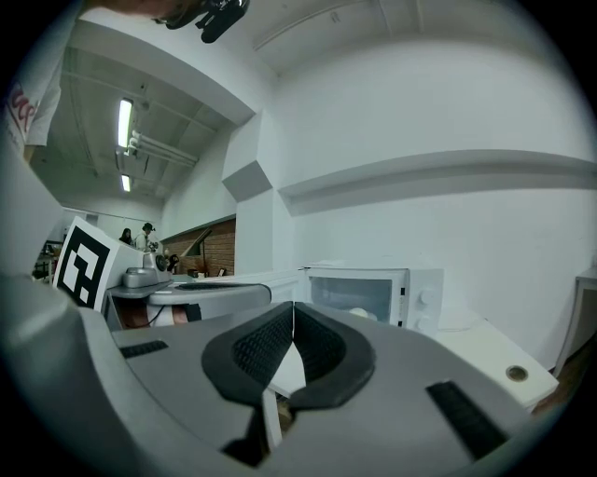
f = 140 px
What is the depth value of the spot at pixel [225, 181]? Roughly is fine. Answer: That's 38 inches.
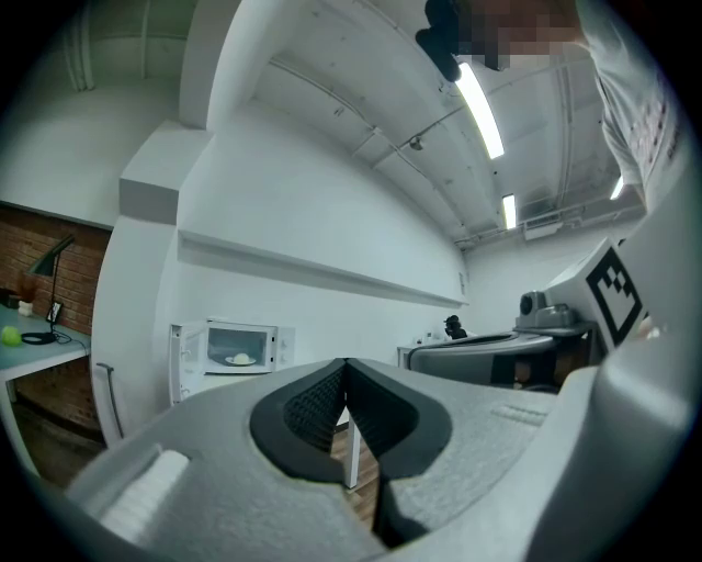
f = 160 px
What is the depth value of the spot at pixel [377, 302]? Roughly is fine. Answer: That's 71 inches.
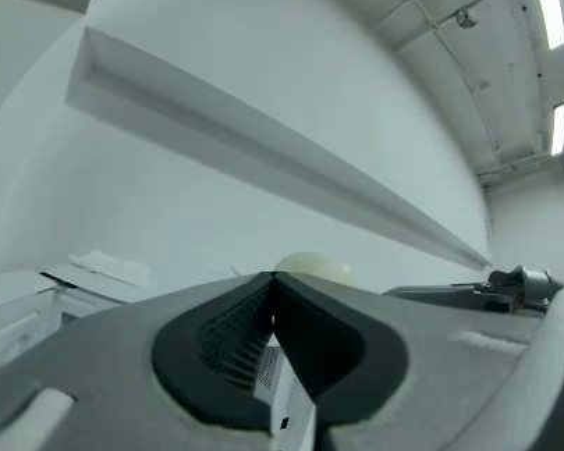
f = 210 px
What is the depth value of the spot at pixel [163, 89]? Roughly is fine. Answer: That's 19 inches.
